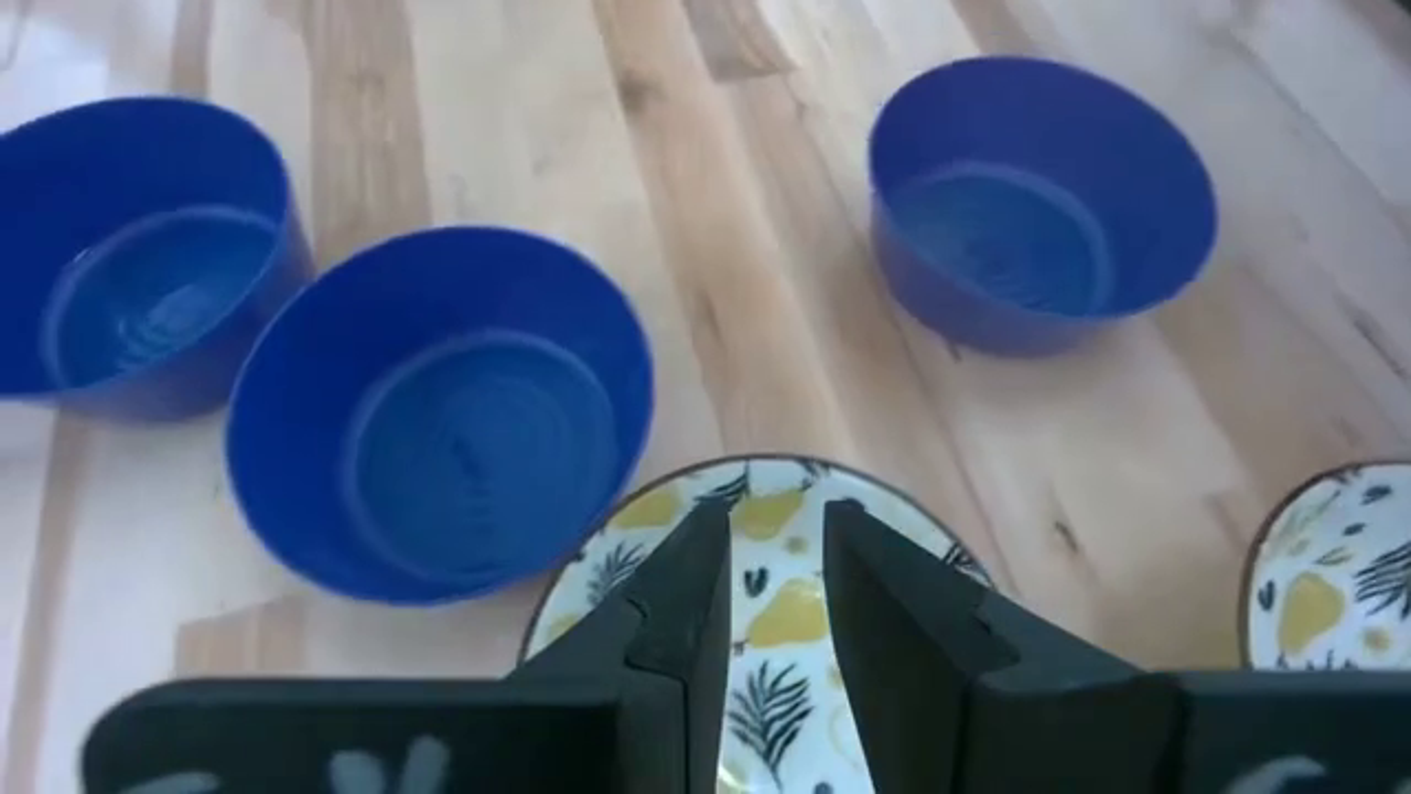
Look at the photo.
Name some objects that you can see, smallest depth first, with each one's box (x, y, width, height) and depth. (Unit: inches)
patterned white plate: [523, 457, 467, 337]; 7.7 in
patterned white plate: [1241, 463, 170, 207]; 8.2 in
blue plastic bowl: [227, 227, 426, 377]; 9.5 in
blue plastic bowl: [0, 97, 313, 324]; 10.6 in
blue plastic bowl: [869, 57, 348, 298]; 11.3 in

